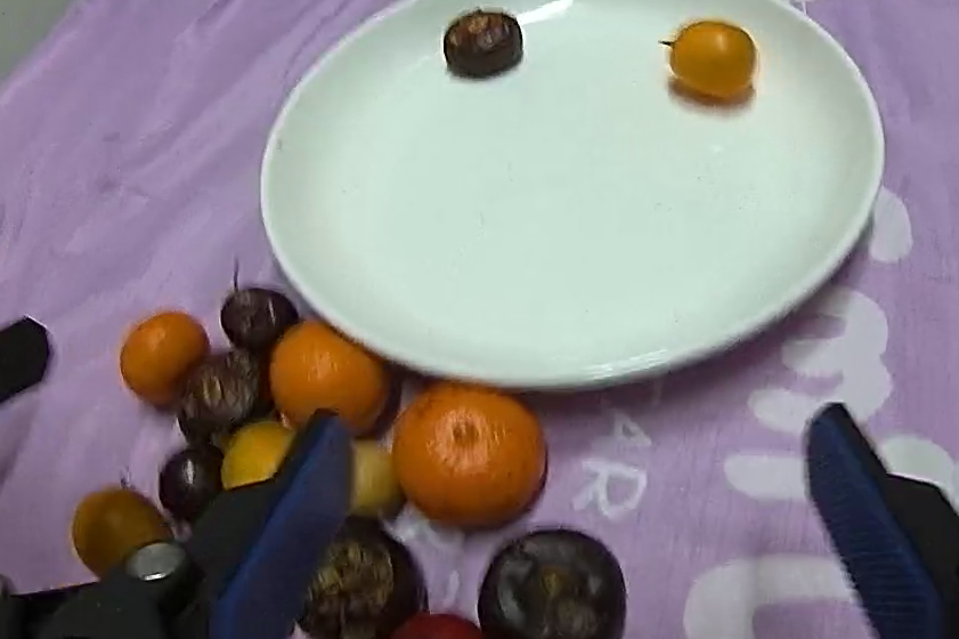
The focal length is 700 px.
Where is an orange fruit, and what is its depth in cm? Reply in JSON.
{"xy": [464, 446], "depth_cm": 18.9}
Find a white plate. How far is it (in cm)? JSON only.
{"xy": [559, 220], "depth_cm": 27.6}
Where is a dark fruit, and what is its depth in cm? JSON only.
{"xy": [552, 591], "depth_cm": 16.8}
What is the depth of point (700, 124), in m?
0.307
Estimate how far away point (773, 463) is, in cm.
20.7
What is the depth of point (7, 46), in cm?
102.9
